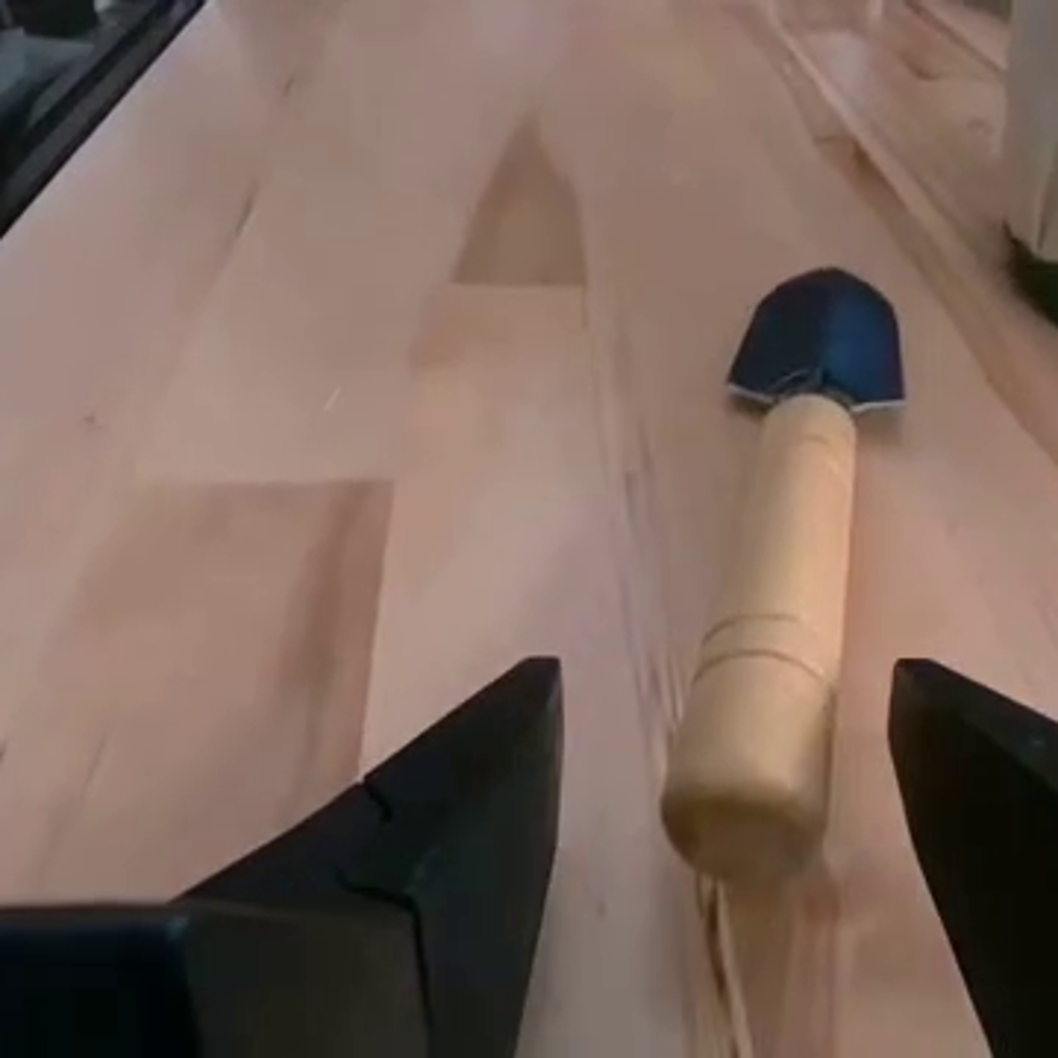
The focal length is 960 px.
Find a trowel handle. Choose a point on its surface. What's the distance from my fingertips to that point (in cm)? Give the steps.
Where the fingertips would meet: at (749, 694), depth ≈ 10.9 cm
Trowel handle: at (747, 762), depth ≈ 10.0 cm
Forward = object depth - fingertip depth = 10.0 - 10.9 = -0.9 cm
Right of the fingertips ≈ -0.1 cm
Down from the fingertips ≈ 0.6 cm
Distance = √(forward² + right² + down²) = √((-0.9)² + (-0.1)² + 0.6²) = 1.1 cm
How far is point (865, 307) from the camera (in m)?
0.211
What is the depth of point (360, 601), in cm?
15.2
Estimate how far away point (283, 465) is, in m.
0.175
